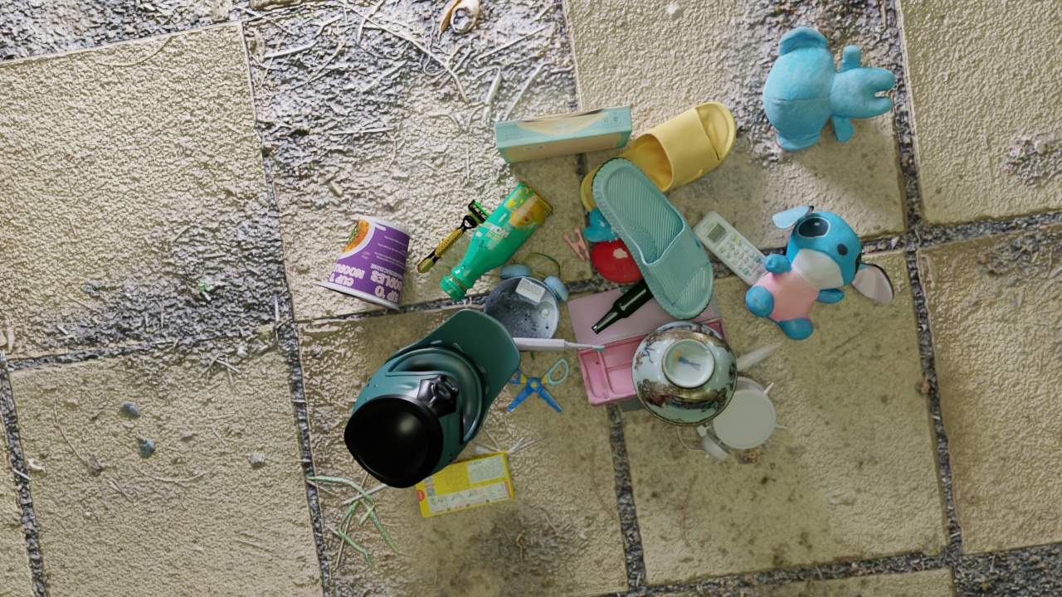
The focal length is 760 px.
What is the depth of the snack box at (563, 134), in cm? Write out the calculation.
Edge pixels: (496, 143), (632, 126)
Real size across the line of sight ≈ 20.3 cm
Size in the image = √((632 - 496)² + (143 - 126)²) = 137 px
Distance from the camera = focal length × real size / size in the image = 760 × 20.3 / 137 = 112.6 cm
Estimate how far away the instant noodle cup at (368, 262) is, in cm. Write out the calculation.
Edge pixels: (317, 282), (397, 309)
Real size across the line of sight ≈ 13.0 cm
Size in the image = √((397 - 317)² + (309 - 282)²) = 84 px
Distance from the camera = focal length × real size / size in the image = 760 × 13.0 / 84 = 117.6 cm
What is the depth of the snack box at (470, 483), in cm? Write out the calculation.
Edge pixels: (416, 496), (509, 475)
Real size across the line of sight ≈ 15.4 cm
Size in the image = √((509 - 416)² + (496 - 475)²) = 95 px
Distance from the camera = focal length × real size / size in the image = 760 × 15.4 / 95 = 123.2 cm
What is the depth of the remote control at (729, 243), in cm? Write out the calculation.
Edge pixels: (700, 220), (761, 275)
Real size across the line of sight ≈ 12.7 cm
Size in the image = √((761 - 700)² + (275 - 220)²) = 82 px
Distance from the camera = focal length × real size / size in the image = 760 × 12.7 / 82 = 117.7 cm
